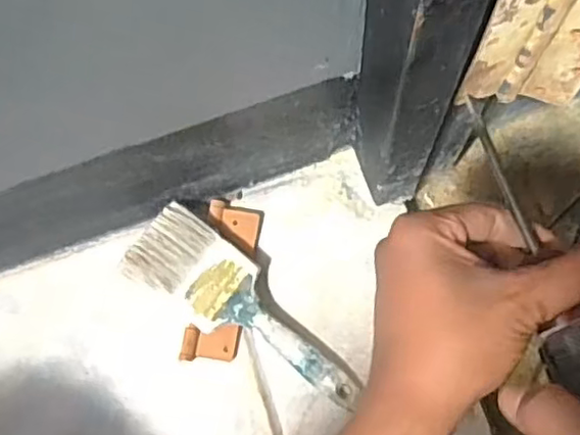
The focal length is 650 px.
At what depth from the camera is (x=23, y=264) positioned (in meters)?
0.53

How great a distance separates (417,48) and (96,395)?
1.179 feet

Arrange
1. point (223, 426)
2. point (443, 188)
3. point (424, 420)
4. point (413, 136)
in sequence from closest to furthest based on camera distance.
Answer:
point (424, 420) < point (413, 136) < point (223, 426) < point (443, 188)

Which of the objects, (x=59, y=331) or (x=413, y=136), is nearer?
(x=413, y=136)

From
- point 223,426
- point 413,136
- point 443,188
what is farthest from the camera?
point 443,188

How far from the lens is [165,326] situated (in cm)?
49.2

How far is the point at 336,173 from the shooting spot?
1.735ft

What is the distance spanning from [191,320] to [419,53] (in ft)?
0.93

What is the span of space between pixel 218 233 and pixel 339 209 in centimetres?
9.9

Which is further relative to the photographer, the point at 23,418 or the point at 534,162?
the point at 534,162

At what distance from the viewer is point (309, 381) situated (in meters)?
0.48

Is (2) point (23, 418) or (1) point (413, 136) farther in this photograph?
(2) point (23, 418)

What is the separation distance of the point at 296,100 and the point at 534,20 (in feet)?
0.52

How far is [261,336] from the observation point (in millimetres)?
494

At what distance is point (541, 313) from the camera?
312 mm

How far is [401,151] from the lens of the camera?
1.349 ft

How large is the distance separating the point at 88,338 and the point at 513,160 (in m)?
0.38

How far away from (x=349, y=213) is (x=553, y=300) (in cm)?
22.7

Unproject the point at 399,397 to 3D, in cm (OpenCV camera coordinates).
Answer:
(5.1, 8.3, 30.3)

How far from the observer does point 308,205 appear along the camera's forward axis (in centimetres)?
52.6

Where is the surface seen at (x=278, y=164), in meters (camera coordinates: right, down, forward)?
(-0.009, -0.041, 0.506)

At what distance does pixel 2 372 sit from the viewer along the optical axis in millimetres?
506

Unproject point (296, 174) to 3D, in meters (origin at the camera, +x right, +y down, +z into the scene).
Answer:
(0.006, -0.036, 0.533)
